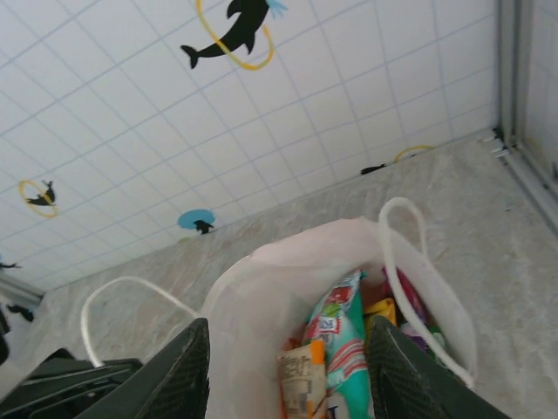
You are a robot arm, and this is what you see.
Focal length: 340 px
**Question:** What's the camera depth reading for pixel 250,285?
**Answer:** 32.9 cm

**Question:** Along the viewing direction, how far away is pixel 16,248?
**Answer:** 80.4 cm

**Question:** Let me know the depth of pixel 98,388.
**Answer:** 20.3 cm

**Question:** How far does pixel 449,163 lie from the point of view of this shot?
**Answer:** 58.2 cm

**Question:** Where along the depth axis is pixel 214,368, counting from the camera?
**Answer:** 28.4 cm

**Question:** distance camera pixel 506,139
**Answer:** 57.9 cm

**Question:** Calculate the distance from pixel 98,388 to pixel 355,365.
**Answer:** 18.0 cm

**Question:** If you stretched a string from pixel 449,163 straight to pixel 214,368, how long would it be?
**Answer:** 50.2 cm

